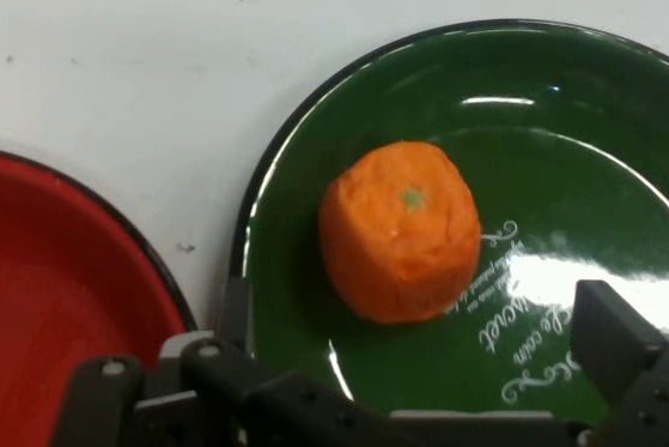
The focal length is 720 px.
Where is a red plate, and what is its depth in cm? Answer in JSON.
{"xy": [37, 326], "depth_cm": 28.0}
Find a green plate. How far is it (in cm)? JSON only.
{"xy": [300, 229], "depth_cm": 28.4}
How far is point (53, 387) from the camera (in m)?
0.272
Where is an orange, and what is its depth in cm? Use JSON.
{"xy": [400, 231], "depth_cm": 24.3}
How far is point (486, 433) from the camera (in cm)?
10.4
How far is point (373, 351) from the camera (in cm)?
27.5
